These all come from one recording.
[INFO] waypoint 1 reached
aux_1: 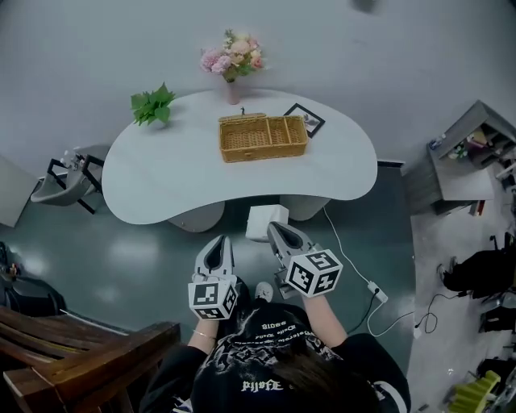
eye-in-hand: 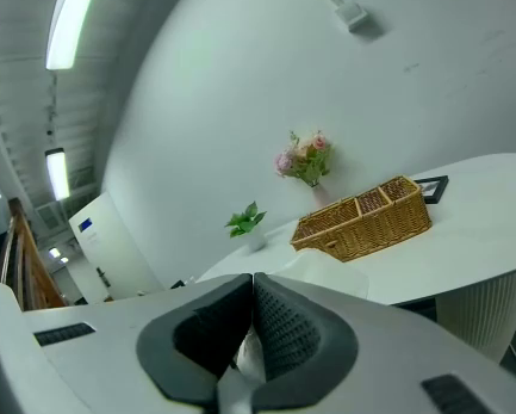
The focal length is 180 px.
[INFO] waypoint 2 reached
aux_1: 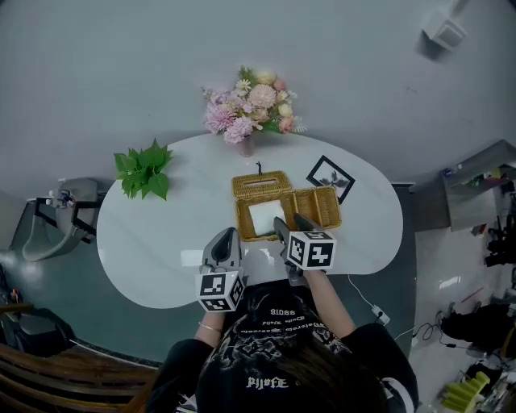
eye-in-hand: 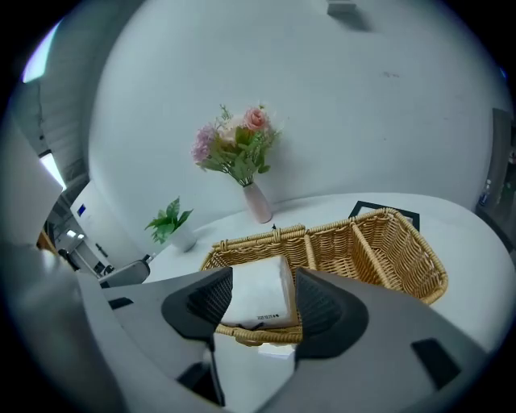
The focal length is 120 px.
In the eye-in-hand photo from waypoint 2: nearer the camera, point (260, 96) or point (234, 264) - Point (234, 264)
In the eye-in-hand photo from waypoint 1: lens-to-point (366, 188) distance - 0.68 m
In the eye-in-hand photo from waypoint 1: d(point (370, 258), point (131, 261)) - 3.03 m
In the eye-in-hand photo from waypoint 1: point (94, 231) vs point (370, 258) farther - Point (94, 231)
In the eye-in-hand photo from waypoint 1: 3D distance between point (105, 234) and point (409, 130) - 3.46 m
